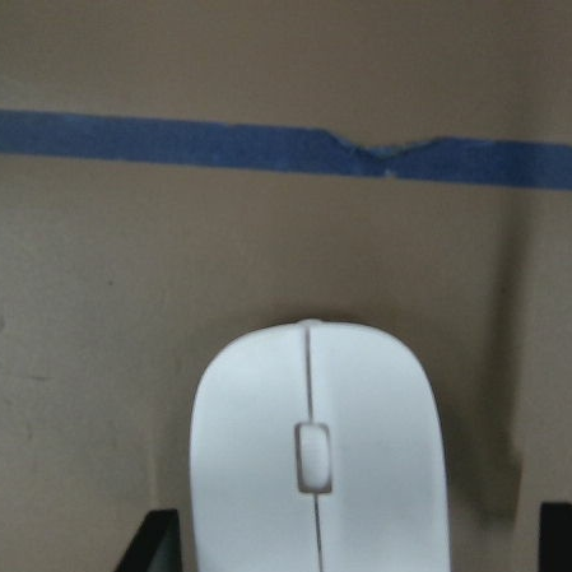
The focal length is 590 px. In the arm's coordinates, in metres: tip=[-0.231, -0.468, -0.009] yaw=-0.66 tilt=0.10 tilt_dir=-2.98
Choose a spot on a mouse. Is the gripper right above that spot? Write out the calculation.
Mouse: at (319, 502)
Where the gripper would land: (357, 523)
Gap right in the image ≈ -0.008 m
Gap up in the image ≈ 0.019 m
Image right, in the arm's axes = (cos(yaw), sin(yaw)) = (cos(-0.66), sin(-0.66)) = (0.790, -0.613)
Image up, in the arm's axes = (-sin(yaw), cos(yaw)) = (0.613, 0.790)
Move = gap right · image right + gap up · image up = -0.008 · (0.790, -0.613) + 0.019 · (0.613, 0.790) = (0.005, 0.020) m
New position = tip + move = (-0.231, -0.468) + (0.005, 0.020) = (-0.226, -0.448) m
Distance to move = √(0.005² + 0.020²) = 0.021 m
Lined up (within 0.02 m)? 0.021 ≥ 0.02, so no
